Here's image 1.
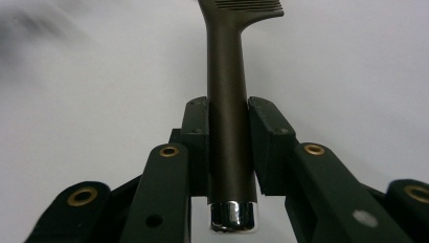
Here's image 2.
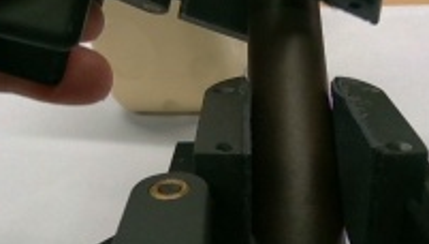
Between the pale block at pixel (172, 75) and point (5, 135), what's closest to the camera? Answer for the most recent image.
The pale block at pixel (172, 75)
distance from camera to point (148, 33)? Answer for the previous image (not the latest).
27.5 cm
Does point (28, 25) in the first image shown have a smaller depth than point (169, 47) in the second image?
No
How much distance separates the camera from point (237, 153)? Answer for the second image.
7.4 cm
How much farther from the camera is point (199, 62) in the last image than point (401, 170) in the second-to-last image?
11.3 cm
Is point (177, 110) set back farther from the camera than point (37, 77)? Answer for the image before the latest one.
No
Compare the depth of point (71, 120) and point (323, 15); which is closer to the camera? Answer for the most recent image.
Point (71, 120)
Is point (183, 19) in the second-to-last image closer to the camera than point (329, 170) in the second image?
No
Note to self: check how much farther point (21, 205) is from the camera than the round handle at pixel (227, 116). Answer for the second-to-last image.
9.3 cm
